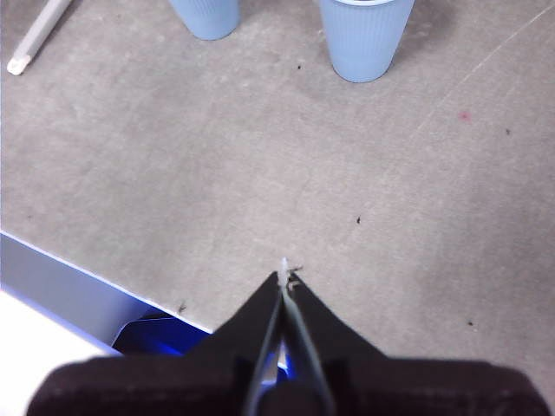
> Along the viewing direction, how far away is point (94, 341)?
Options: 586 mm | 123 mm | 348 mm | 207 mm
348 mm
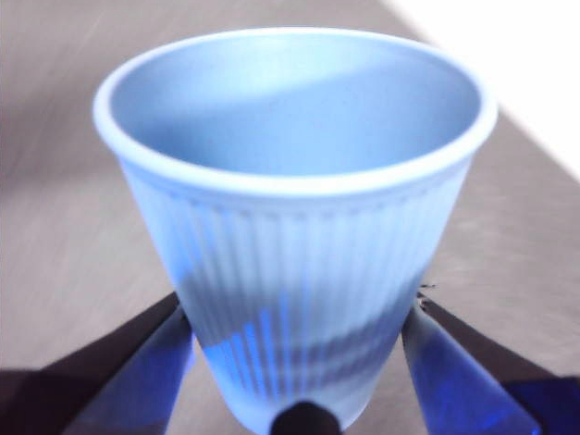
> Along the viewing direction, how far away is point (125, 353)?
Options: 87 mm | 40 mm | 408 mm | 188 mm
87 mm
